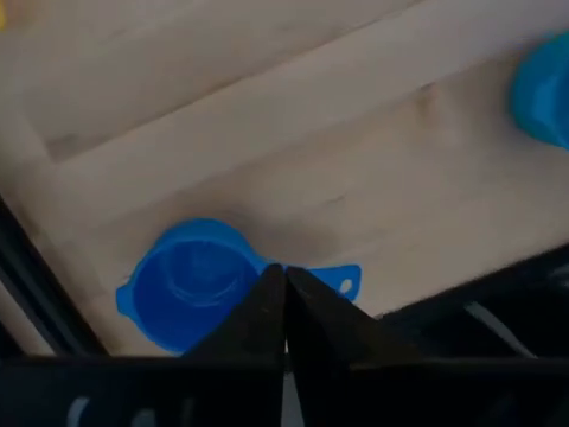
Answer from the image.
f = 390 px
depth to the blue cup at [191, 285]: 26.3 centimeters.
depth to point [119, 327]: 27.7 centimeters.
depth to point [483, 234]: 29.7 centimeters.
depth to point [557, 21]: 25.0 centimeters.
